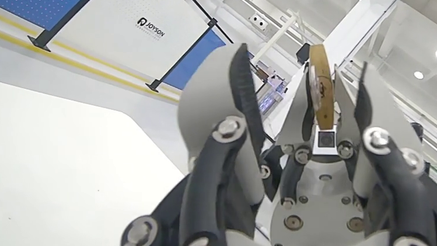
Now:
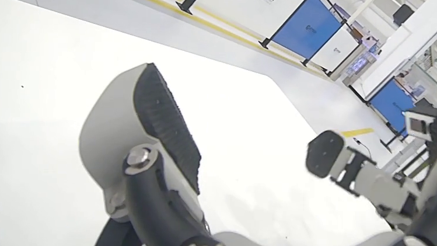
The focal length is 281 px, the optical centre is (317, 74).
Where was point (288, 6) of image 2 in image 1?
[181, 44]
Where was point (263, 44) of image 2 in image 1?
[151, 86]
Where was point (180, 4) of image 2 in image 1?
[34, 39]
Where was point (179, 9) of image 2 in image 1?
[32, 44]
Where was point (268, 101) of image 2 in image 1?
[113, 140]
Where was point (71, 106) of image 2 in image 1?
out of view
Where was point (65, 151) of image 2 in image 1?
out of view
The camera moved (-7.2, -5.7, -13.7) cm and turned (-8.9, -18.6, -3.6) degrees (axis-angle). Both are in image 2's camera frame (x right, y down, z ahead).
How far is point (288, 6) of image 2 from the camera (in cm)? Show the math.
Same point in image 1: (181, 44)
Lens distortion: small
Corrected for the turn = (181, 44) rotated by (8.9, 18.6, 3.6) degrees = (282, -2)
Parallax in y = -2 - 6 = -8 px, too small to triangulate
Estimated depth ~ 371.5 cm
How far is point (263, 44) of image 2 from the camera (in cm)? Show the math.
Same point in image 1: (151, 86)
Lens distortion: small
Corrected for the turn = (151, 86) rotated by (8.9, 18.6, 3.6) degrees = (258, 36)
Parallax in y = 36 - 44 = -8 px, too small to triangulate
Estimated depth ~ 384.2 cm
